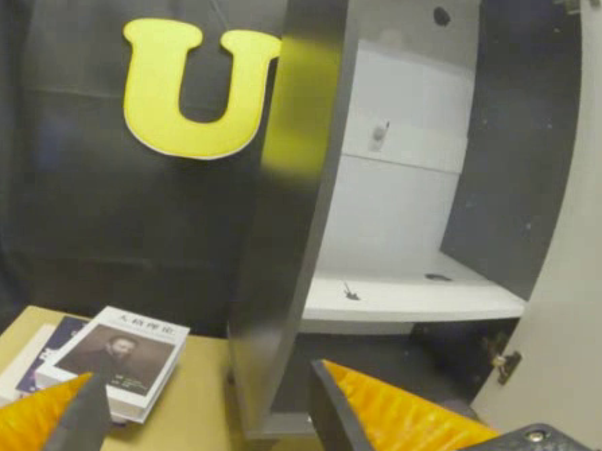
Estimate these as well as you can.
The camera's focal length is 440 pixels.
Find the depth of the spot at (2, 325).

Roughly 841 millimetres.

Is the gap between the camera and the spot at (482, 241) smaller than 370 millimetres? Answer yes or no.

No.

How far is the spot at (411, 228) from where the picture was taken?

Roughly 779 millimetres.

Compute the depth of the spot at (199, 369) in camera coordinates.

Roughly 791 millimetres.

If you measured straight from the spot at (199, 369) to the spot at (411, 228) with a ruler, what would you get?

Roughly 501 millimetres.

Could you estimate how far the spot at (310, 74) is from the camera?

Roughly 472 millimetres.

